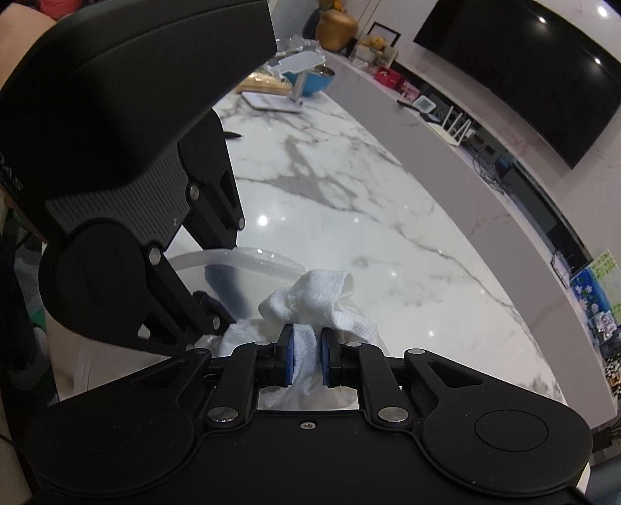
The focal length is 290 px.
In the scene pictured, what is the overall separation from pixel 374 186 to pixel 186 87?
357 mm

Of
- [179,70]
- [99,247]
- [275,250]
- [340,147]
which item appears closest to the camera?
[179,70]

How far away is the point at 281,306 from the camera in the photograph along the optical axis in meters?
0.129

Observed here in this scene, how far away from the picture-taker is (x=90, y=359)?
129 mm

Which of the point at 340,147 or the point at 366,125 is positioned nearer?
the point at 340,147

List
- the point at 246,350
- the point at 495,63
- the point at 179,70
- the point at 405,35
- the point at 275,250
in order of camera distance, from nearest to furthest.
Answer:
the point at 179,70 → the point at 246,350 → the point at 275,250 → the point at 495,63 → the point at 405,35

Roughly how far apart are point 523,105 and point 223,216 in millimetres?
1369

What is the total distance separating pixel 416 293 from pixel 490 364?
0.407 feet

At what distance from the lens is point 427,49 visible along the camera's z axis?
1129 mm

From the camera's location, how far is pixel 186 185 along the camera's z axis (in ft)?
0.348

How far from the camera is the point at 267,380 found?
0.298 feet

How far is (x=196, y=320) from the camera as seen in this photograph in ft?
0.396

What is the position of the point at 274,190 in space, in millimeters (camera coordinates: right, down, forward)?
(-35, -72, 286)

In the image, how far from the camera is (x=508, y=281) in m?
0.991

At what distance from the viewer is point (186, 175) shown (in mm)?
105

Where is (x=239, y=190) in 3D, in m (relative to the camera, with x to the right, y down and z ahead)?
(-0.066, -0.067, 0.265)

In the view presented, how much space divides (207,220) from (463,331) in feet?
0.906

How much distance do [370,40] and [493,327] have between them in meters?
1.802

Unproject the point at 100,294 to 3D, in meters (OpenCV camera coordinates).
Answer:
(-0.062, 0.010, 0.070)

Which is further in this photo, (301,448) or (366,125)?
(366,125)

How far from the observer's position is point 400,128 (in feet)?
4.121

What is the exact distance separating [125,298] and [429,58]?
1736 mm
